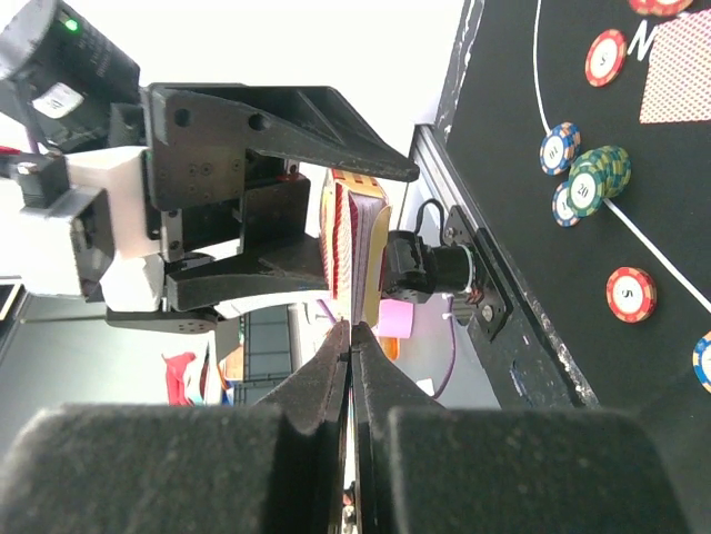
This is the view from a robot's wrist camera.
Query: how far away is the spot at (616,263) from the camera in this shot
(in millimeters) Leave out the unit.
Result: 340
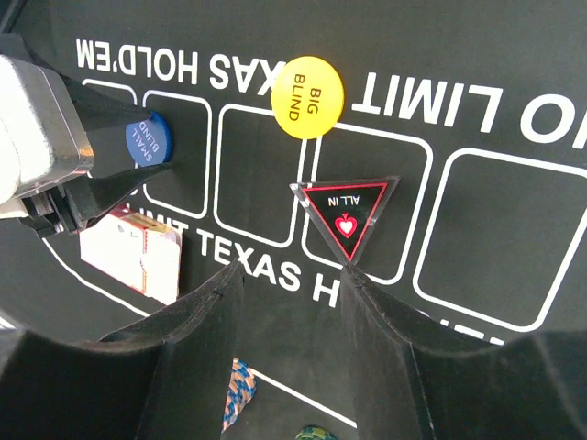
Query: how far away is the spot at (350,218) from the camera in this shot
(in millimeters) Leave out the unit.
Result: 227
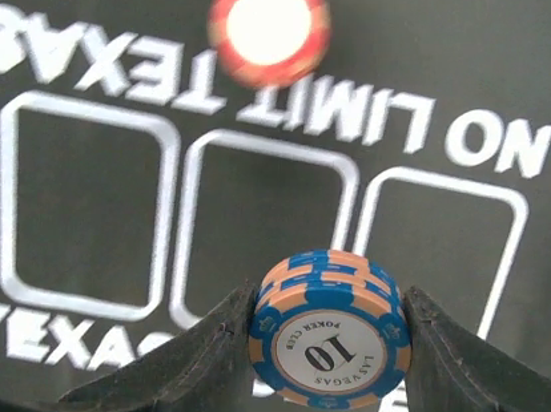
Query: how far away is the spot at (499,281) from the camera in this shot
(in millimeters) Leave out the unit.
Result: 235
